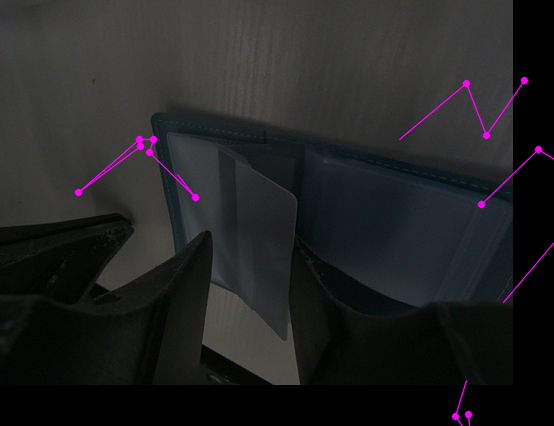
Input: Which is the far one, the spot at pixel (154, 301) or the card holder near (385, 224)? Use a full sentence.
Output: Of the spot at pixel (154, 301) and the card holder near (385, 224), the one farther from the camera is the card holder near (385, 224).
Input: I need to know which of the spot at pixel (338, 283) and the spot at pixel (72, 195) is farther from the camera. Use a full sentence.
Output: Of the pair the spot at pixel (338, 283) and the spot at pixel (72, 195), the one farther out is the spot at pixel (72, 195).
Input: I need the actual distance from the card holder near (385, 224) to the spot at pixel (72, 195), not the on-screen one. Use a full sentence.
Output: A string stretched from the card holder near (385, 224) to the spot at pixel (72, 195) would measure 8.6 inches.
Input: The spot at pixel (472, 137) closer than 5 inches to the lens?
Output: yes
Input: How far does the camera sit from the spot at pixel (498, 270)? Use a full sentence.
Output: The camera depth at the spot at pixel (498, 270) is 4.5 inches.
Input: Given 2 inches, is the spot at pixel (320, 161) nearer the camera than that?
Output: no
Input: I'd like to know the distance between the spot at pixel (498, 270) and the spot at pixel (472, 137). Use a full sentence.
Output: The vector from the spot at pixel (498, 270) to the spot at pixel (472, 137) has a length of 2.0 inches.
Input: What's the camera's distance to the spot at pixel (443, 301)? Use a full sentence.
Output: The spot at pixel (443, 301) appears at a camera distance of 5.0 inches.
